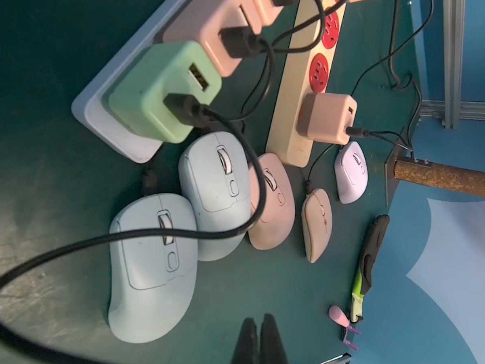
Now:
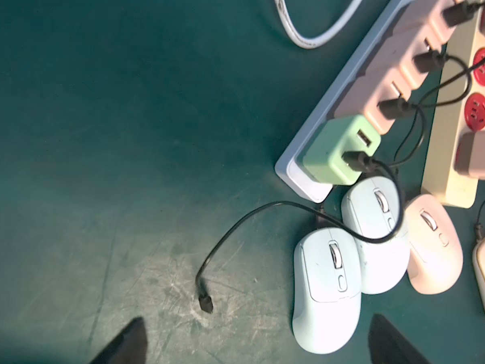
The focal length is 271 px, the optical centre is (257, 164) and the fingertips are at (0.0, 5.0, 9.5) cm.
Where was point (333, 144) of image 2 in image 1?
[152, 80]
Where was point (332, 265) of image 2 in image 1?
[160, 241]
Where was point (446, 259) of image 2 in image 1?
[282, 216]
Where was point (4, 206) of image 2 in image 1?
out of view
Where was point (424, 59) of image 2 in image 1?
out of view
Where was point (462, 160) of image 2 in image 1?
[303, 121]
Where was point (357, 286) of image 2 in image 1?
[192, 260]
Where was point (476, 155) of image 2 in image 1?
[314, 117]
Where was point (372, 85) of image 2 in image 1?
[215, 2]
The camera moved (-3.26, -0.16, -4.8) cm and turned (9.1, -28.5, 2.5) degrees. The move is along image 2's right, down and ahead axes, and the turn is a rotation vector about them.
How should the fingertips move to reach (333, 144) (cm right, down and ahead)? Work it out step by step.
Same point in image 1: (152, 80)
Lens distortion: small
Without the rotation = (152, 80) rotated by (-9.1, 28.5, -2.5) degrees = (291, 131)
Parallax in x = 291 - 333 = -42 px
Pixels from centre = 291 - 257 = 34 px
Depth = (focal length * move right - pixels from centre * move ahead) / parallax = (271 * (-3.26) - 34 * (-4.8)) / (-42) = (-883.46 - (-163.2)) / (-42) = -720.26 / (-42) = 17.1 cm
Right of the camera = (x - centre x) * depth / focal length = (333 - 257) * 17.1 / 271 = 4.8 cm
Down from the camera = (y - centre y) * depth / focal length = (144 - 164) * 17.1 / 271 = -1.3 cm
Offset = (right, down, depth) - fingertips = (4.8, -1.3, 17.1) - (0.0, 5.0, 9.5) = (4.8, -6.3, 7.6) cm
Is that point where the fingertips would close? no
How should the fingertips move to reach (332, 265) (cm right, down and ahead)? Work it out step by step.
Same point in image 1: (160, 241)
Lens distortion: small
Without the rotation = (160, 241) rotated by (-9.1, 28.5, -2.5) degrees = (302, 287)
Parallax in x = 302 - 332 = -30 px
Pixels from centre = 302 - 257 = 45 px
Depth = (focal length * move right - pixels from centre * move ahead) / parallax = (271 * (-3.26) - 45 * (-4.8)) / (-30) = (-883.46 - (-216)) / (-30) = -667.46 / (-30) = 22.2 cm
Right of the camera: about 6.1 cm
Down from the camera: about 7.7 cm
Offset = (right, down, depth) - fingertips = (6.1, 7.7, 22.2) - (0.0, 5.0, 9.5) = (6.1, 2.7, 12.7) cm
Is that point where the fingertips would close? no
